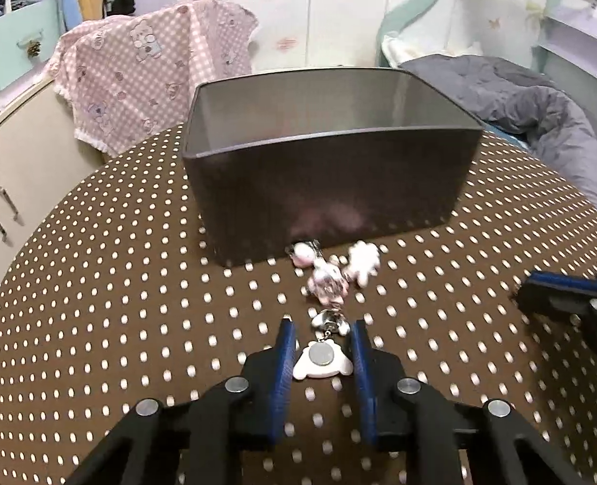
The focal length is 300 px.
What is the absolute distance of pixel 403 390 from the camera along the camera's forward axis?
70 mm

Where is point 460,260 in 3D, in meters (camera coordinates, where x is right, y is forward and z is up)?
(0.089, 0.148, -0.009)

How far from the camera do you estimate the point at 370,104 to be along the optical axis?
19.2cm

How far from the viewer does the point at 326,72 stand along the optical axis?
17.0cm

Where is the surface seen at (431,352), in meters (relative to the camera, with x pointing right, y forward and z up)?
(0.058, 0.115, -0.048)

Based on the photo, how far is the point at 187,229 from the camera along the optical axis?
0.169 meters

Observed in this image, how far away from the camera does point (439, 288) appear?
13.7 cm

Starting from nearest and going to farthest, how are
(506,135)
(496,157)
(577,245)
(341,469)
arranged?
(341,469) → (577,245) → (496,157) → (506,135)

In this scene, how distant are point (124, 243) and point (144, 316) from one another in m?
0.056

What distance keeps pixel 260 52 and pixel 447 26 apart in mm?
1028

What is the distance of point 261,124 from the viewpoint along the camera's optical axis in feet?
0.622

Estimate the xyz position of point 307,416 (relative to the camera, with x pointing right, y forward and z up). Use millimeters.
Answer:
(3, 100, -66)

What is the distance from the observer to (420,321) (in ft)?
0.419

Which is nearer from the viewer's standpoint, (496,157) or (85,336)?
(85,336)

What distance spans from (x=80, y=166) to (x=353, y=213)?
3.273 feet

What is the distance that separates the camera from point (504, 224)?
6.56 inches

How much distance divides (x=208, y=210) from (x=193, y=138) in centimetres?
3.4

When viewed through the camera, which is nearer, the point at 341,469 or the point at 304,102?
the point at 341,469

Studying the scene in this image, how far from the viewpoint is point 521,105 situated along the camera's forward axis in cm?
75.5

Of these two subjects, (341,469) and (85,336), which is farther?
(85,336)

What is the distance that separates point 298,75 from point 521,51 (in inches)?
81.68

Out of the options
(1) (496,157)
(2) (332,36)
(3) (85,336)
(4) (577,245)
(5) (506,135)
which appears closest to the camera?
(3) (85,336)

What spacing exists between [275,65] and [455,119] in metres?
1.511
